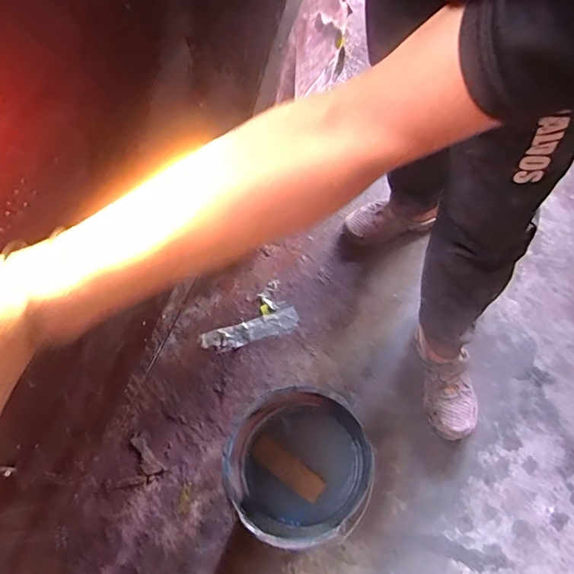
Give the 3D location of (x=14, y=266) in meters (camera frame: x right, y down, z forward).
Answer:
(-0.147, -0.011, 0.243)

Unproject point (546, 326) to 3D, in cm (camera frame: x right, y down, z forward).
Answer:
(62.2, 9.6, 107.5)

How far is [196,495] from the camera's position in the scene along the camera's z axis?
975mm

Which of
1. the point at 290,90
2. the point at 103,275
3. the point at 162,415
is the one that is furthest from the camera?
the point at 162,415

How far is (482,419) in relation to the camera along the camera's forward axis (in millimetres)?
980

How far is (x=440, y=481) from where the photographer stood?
3.088ft

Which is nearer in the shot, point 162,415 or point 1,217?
point 1,217

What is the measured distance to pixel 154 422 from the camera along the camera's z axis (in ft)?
3.477

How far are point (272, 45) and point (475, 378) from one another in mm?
836

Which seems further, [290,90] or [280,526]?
[290,90]

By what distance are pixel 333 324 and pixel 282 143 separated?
89.1 cm

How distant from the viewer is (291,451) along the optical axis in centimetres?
89.2

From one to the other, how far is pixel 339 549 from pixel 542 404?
1.805 ft

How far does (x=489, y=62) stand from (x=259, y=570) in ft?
3.137

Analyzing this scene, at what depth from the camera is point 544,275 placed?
3.621ft

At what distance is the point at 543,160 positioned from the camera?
0.542 meters

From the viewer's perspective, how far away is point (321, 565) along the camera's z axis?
34.55 inches

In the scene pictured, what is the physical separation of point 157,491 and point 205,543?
0.499 feet

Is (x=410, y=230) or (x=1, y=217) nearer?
(x=1, y=217)

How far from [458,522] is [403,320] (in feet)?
1.459

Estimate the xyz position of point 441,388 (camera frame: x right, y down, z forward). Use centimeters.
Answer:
(32.6, 21.5, 94.9)

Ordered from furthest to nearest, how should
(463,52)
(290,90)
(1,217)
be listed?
(290,90) > (1,217) > (463,52)

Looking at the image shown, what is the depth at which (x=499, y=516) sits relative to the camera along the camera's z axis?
34.78 inches
